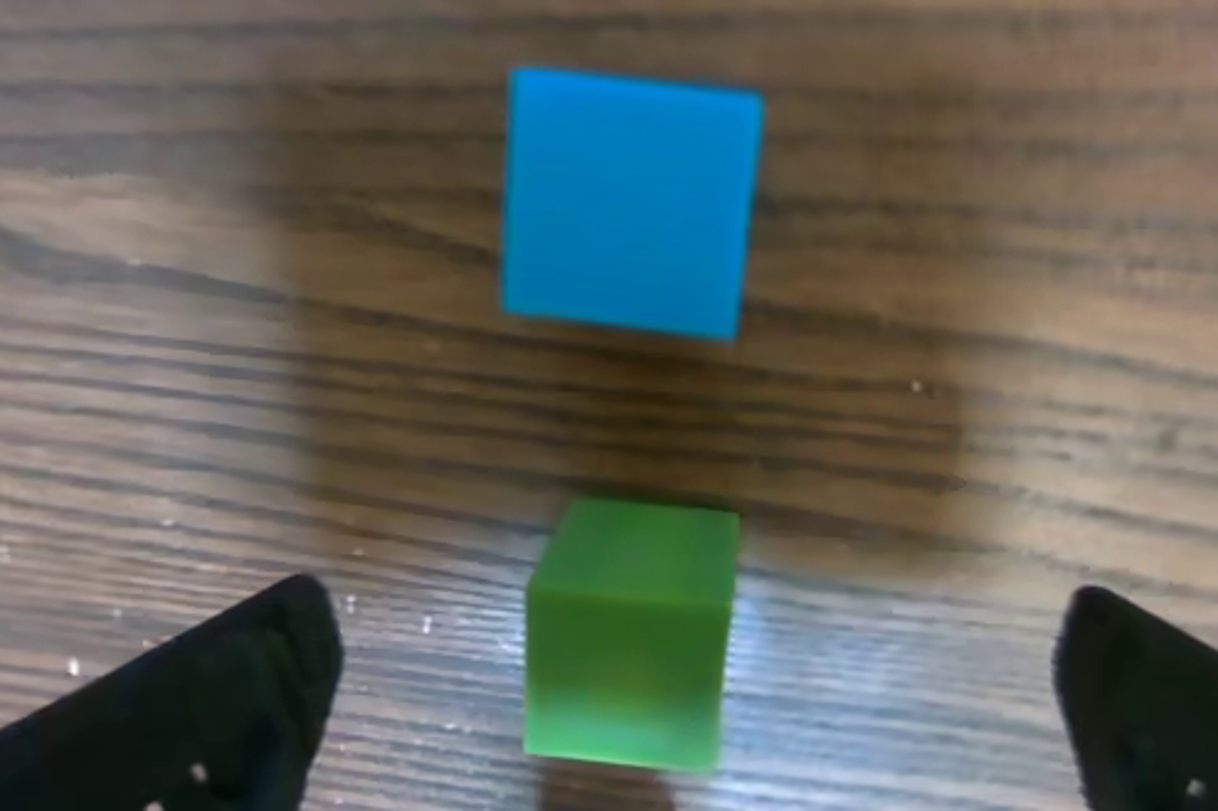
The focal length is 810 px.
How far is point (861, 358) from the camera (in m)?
0.116
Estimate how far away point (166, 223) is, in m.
0.119
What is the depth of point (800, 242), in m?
0.113
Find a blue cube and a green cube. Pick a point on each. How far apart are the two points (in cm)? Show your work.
Blue cube: at (632, 149), depth: about 8.8 cm
Green cube: at (632, 580), depth: about 10.4 cm
Gap across the image: about 5.1 cm
Depth gap = 10.4 - 8.8 = 1.6 cm
Distance = sqrt(gap across the image^2 + depth gap^2) = sqrt(5.1^2 + 1.6^2) = 5.3 cm
